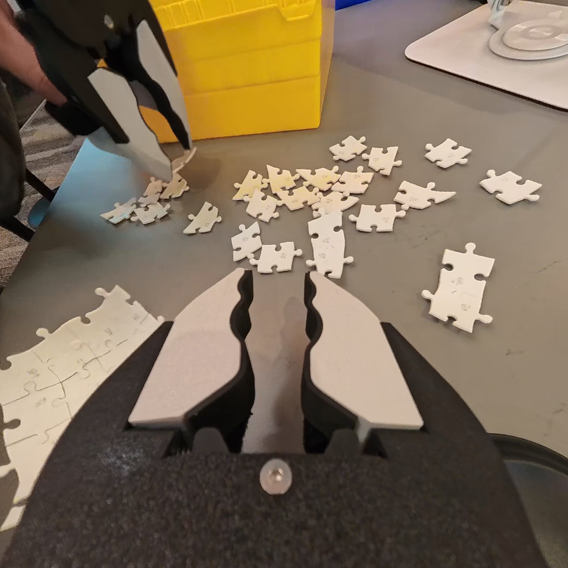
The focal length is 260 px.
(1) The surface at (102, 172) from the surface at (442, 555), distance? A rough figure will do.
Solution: 0.43 meters
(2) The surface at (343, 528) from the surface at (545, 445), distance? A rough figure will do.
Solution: 0.15 meters
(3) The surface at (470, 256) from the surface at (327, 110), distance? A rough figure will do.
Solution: 0.24 meters
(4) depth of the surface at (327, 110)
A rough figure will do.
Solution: 0.31 meters
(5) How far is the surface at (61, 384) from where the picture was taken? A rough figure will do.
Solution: 0.15 meters
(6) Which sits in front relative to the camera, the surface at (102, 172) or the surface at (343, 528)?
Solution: the surface at (343, 528)
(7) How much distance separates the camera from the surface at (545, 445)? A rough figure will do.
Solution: 0.12 meters
